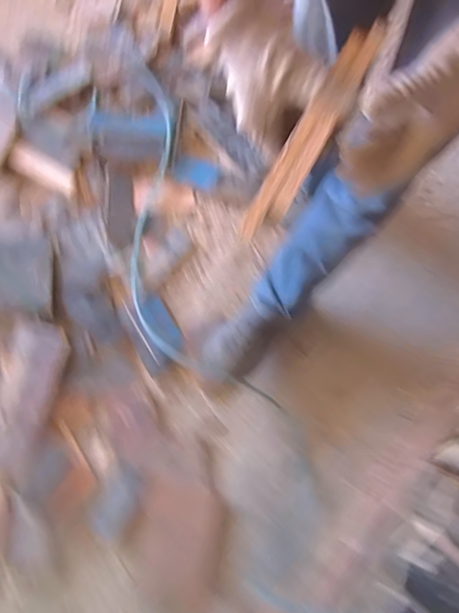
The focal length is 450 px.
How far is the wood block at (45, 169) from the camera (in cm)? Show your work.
Edge pixels: (10, 151), (75, 190)
Real size ~ 18.8 cm
Size in the image = sqrt((75 - 10)**2 + (190 - 151)**2) = 76 px
Distance = focal length * real size / size in the image = 450 * 18.8 / 76 = 111.3 cm
